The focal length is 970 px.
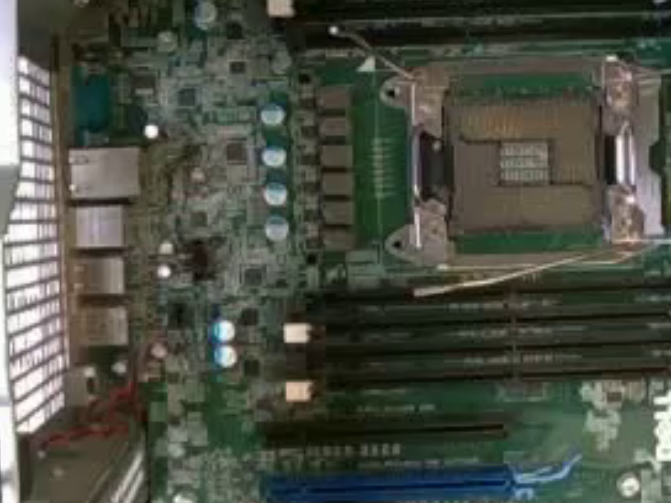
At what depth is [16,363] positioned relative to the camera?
9.83 inches

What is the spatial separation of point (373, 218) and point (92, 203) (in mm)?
101

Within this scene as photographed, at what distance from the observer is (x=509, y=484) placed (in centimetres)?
35.4

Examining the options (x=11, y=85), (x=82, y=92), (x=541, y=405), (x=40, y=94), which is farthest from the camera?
(x=541, y=405)

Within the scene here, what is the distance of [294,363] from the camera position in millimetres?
344

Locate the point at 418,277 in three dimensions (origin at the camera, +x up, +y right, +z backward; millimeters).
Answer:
(-9, 30, -359)

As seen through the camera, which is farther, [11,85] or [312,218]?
[312,218]

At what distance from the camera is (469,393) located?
0.36 meters

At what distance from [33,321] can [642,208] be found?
215 millimetres

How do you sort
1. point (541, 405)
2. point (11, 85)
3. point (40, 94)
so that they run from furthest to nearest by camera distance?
point (541, 405), point (40, 94), point (11, 85)

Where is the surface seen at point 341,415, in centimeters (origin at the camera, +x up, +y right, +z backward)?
(-6.0, 0.2, -36.0)

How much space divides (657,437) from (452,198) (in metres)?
0.12

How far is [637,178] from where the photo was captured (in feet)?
1.16

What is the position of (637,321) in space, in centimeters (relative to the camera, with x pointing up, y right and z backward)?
(-2.6, 11.0, -36.0)

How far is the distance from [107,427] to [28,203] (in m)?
0.09

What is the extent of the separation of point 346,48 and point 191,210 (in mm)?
82

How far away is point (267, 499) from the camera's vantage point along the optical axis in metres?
0.35

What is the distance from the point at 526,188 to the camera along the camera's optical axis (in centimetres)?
35.8

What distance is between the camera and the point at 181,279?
0.35 meters

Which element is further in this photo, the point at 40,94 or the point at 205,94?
the point at 205,94

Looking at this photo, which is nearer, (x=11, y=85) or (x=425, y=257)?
(x=11, y=85)

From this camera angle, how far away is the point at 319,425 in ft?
1.17

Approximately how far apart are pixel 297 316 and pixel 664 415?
141 mm
